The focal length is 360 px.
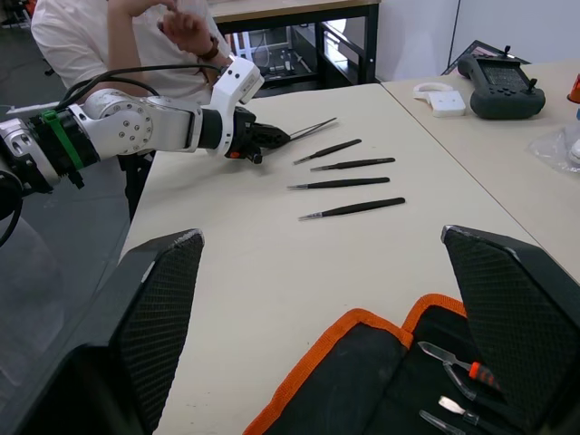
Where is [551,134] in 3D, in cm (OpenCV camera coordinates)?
(34.8, -10.7, 47.3)

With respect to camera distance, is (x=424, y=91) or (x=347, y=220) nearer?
(x=347, y=220)

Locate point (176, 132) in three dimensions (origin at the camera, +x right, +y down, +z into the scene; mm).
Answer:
(-129, -92, 403)

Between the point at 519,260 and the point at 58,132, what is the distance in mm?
382

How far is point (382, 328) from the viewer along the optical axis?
256mm

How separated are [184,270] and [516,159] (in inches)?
18.85

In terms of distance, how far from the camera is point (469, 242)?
3.49 inches

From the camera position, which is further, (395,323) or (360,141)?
(360,141)

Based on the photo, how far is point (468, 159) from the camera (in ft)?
1.483

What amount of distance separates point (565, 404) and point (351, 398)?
0.594 feet

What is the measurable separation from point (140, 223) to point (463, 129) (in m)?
0.457

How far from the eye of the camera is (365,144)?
499 mm

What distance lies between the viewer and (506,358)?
7.4 cm

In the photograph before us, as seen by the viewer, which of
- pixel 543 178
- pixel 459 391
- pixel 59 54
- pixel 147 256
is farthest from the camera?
pixel 59 54

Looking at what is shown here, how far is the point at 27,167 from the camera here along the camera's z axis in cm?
32.6

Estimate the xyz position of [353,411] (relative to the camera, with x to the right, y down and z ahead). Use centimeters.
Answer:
(3.8, 12.0, 21.7)

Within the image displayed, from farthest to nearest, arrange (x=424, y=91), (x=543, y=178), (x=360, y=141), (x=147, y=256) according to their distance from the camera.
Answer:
(x=424, y=91), (x=360, y=141), (x=543, y=178), (x=147, y=256)

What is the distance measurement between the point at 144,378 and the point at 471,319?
7.6cm

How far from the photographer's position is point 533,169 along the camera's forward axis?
422 millimetres

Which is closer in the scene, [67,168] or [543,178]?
[67,168]

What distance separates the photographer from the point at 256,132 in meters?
0.469

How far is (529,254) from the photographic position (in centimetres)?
7.1

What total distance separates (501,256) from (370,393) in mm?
182
